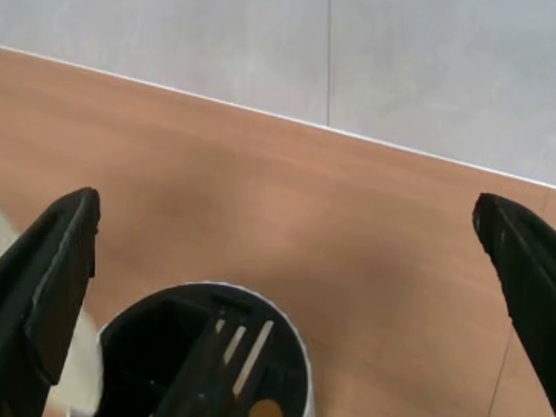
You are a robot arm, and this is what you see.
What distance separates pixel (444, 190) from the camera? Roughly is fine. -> 27 inches
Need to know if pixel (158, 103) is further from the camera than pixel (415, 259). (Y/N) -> Y
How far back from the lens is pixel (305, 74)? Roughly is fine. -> 29 inches
